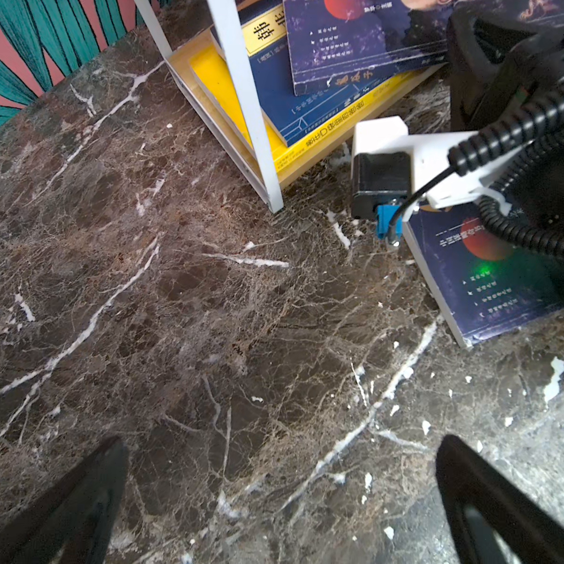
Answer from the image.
**From the wrist cam's point of view, where is the yellow-spined book located at (x=207, y=63) relative to the gripper's aim, horizontally and vertically?
A. left by 6.7 cm, down by 11.9 cm
B. right by 6.7 cm, down by 11.9 cm
C. left by 6.7 cm, up by 11.9 cm
D. right by 6.7 cm, up by 11.9 cm**
C

**Are my finger tips less than 30 cm off from the navy book located at (x=295, y=114)?
A. No
B. Yes**
B

